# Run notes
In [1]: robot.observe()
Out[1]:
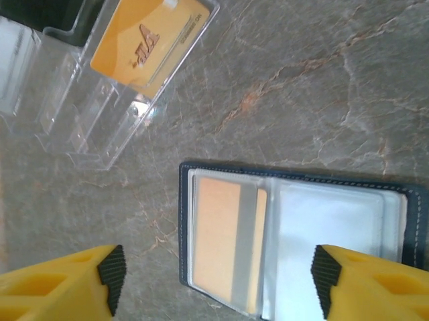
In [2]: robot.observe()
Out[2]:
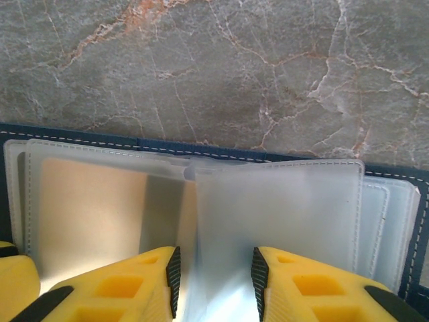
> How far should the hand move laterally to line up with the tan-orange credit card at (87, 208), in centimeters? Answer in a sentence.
Laterally, the tan-orange credit card at (87, 208) lies away from the gripper tips by 4.7 centimetres left.
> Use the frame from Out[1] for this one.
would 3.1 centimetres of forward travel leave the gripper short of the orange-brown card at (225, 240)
Yes.
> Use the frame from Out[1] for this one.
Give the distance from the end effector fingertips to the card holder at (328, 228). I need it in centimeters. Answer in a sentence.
The gap between the jaw tips and the card holder at (328, 228) is about 8.0 centimetres.
